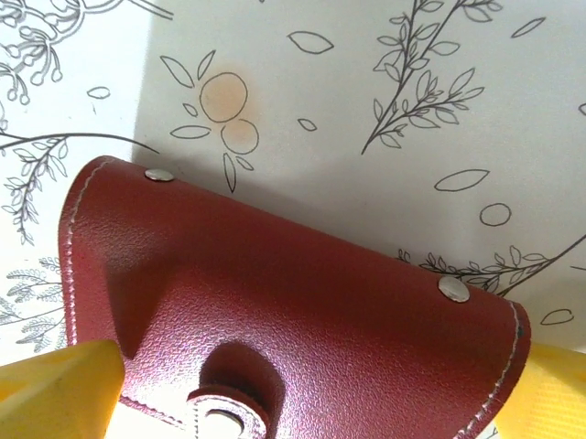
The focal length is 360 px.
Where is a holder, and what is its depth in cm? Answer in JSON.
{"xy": [275, 310], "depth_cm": 7.4}
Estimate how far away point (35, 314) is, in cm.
12.9
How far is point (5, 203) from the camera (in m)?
0.114
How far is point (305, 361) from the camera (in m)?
0.075
